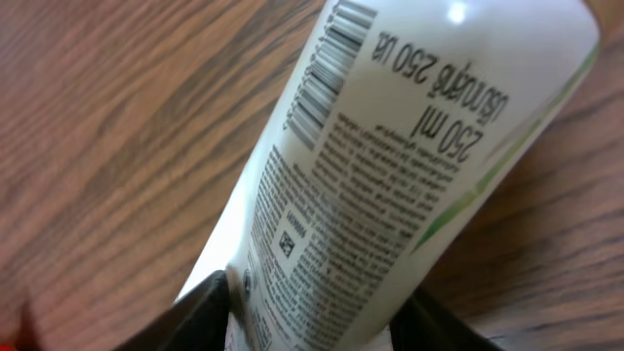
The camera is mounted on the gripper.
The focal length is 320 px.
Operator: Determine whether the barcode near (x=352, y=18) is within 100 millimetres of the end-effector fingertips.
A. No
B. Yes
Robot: B. Yes
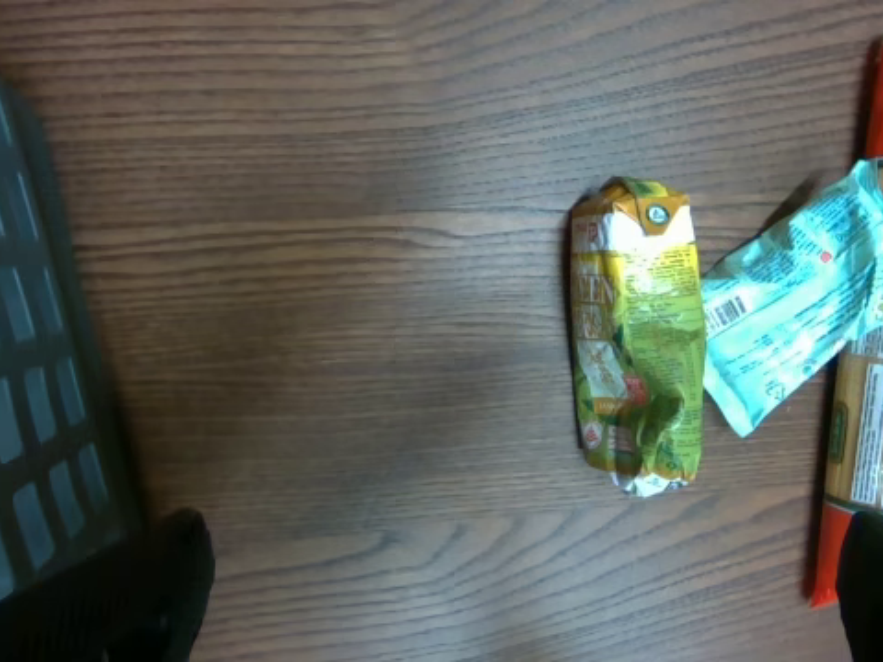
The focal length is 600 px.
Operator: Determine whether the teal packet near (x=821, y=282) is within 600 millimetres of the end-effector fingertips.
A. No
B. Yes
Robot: B. Yes
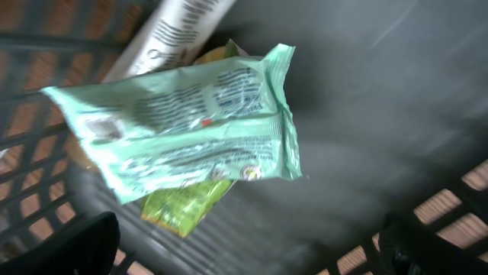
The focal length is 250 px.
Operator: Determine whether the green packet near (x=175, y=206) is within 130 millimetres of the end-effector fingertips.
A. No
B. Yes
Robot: B. Yes
